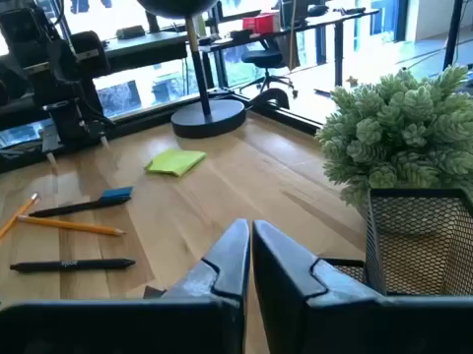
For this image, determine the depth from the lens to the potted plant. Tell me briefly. It's about 243mm away.
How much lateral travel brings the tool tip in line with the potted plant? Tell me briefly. That's 132mm right.
